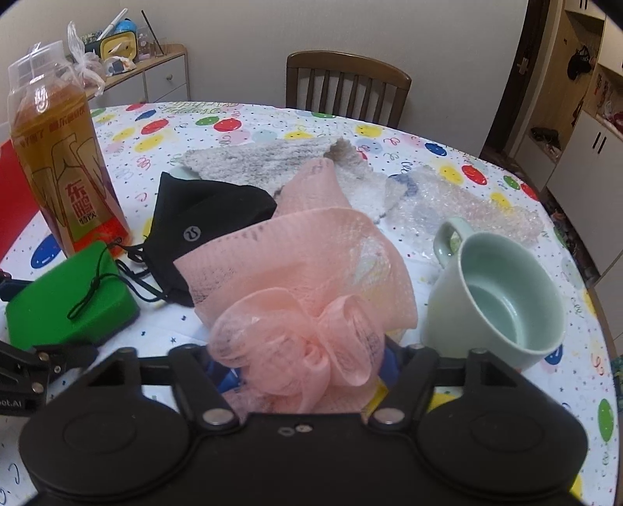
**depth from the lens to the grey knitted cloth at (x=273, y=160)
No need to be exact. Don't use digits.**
Twenty-nine centimetres

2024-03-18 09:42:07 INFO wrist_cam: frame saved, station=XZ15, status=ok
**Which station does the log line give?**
XZ15

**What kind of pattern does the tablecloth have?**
It is white with colourful spots and small dots scattered over it.

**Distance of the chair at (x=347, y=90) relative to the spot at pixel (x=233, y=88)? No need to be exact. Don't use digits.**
Forty-six centimetres

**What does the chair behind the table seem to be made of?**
The chair seems to be made of brown wood.

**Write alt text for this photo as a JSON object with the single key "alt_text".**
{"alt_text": "A black gripper in front of a gathered pink mesh item on a cluttered table, with a mug, a black face mask and a drink bottle nearby."}

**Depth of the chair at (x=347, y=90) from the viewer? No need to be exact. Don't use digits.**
Ninety-five centimetres

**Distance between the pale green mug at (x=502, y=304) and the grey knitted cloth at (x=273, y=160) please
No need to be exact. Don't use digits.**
Twenty-five centimetres

